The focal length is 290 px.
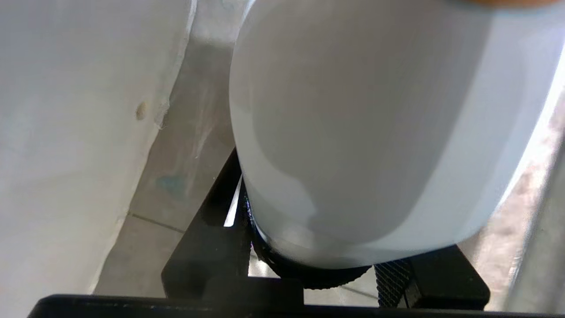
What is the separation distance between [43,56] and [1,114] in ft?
0.116

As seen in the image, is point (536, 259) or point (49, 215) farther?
point (536, 259)

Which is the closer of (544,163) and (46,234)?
(46,234)

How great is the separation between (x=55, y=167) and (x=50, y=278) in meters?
0.093

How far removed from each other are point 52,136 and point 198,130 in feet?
0.387

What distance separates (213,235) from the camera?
0.251 ft

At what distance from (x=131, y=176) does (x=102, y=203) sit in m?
0.034

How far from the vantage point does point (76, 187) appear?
198mm

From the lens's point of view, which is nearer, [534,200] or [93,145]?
[93,145]

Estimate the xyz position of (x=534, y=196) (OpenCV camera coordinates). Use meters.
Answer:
(0.236, 0.035, 0.260)

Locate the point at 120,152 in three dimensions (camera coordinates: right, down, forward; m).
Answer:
(-0.133, -0.006, 0.230)

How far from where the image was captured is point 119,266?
0.261 m

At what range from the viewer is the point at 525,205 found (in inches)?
10.25

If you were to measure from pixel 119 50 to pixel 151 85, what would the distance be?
48 millimetres

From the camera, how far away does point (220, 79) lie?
0.890ft

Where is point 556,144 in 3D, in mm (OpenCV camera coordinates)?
(255, -14, 259)

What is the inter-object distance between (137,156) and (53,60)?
11.3 centimetres

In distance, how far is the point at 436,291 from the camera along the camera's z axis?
0.066m

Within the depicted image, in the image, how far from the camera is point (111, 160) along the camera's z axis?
0.224m

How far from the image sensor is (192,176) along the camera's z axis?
26.5 centimetres

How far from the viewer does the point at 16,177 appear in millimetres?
153
